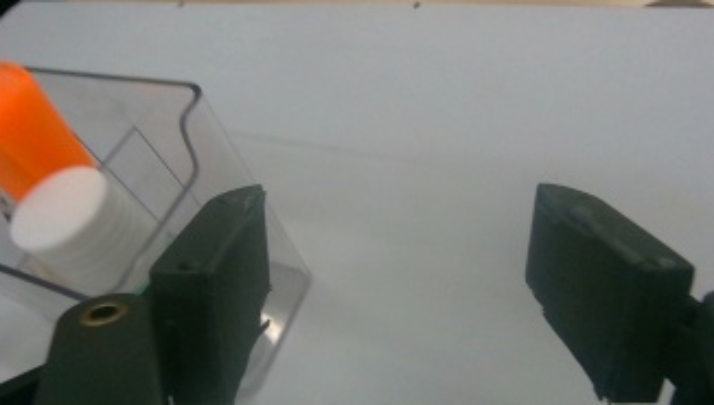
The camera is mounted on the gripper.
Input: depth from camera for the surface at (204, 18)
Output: 372 millimetres
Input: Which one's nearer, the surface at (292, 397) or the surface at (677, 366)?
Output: The surface at (677, 366)
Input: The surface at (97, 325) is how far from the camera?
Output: 66 millimetres
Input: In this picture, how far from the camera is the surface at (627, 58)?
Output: 247 millimetres
